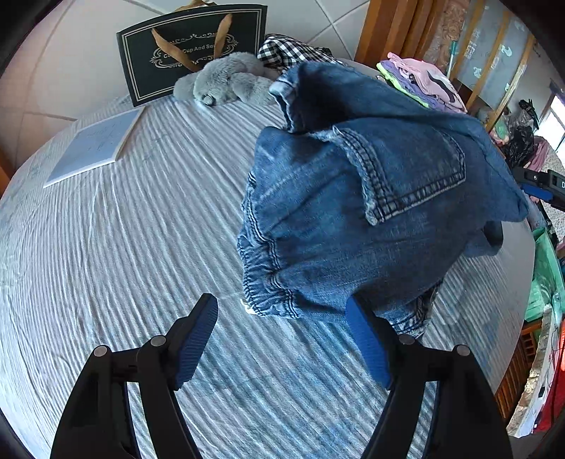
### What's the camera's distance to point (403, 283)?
~11.7 centimetres

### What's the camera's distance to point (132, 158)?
~23.3 centimetres

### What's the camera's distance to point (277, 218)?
~13.1 centimetres

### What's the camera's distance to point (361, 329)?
~8.9 centimetres

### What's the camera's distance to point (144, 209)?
~19.9 centimetres

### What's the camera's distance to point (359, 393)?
~13.7 centimetres

